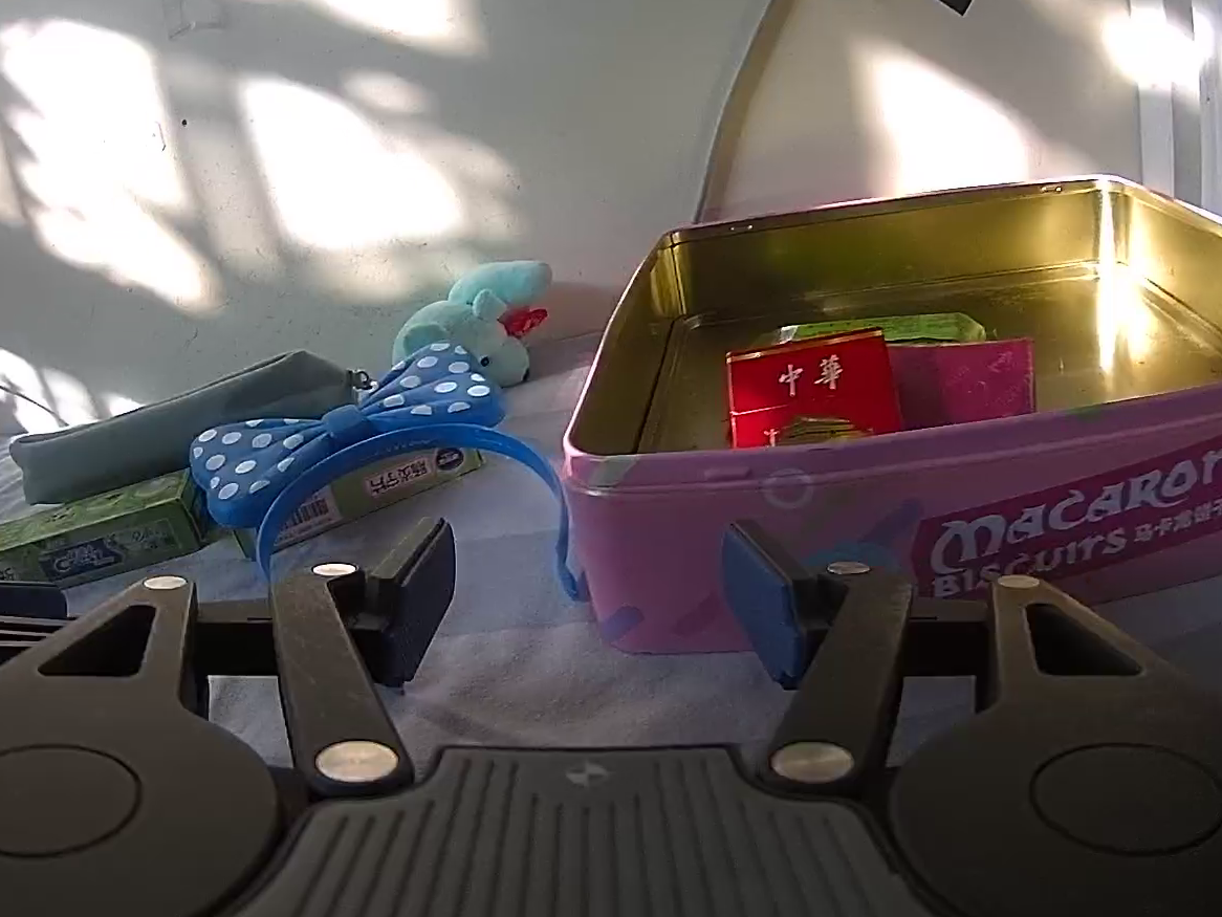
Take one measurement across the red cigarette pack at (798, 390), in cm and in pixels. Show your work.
Actual span ≈ 5.7 cm
Opposite edges: (726, 400), (892, 378)
Span in pixels = √((892 - 726)² + (400 - 378)²) = 167 px
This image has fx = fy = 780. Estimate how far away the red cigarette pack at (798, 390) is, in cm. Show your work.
Depth = focal length × actual span / span in pixels = 780 × 5.7 / 167 = 26.6 cm
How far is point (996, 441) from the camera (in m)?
0.18
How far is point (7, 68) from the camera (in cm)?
47.4
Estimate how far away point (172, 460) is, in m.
0.37
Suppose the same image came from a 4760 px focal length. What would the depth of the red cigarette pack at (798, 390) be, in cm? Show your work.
Depth = focal length × actual span / span in pixels = 4760 × 5.7 / 167 = 162.5 cm
